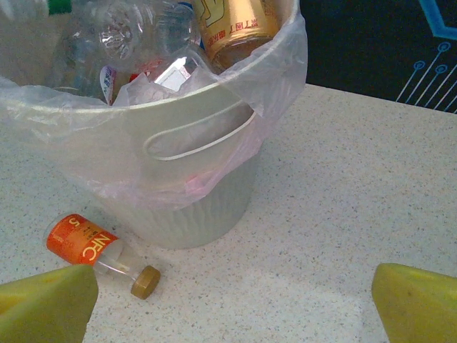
The gold cap @ column 145, row 285 — how much sideways and how much up or down to line up? Give it in meters.
=> left 0.106m, down 0.203m
How far does the gold cap @ column 145, row 285 lie from the point of view of this shot? Give it in meters.
=> about 0.344m
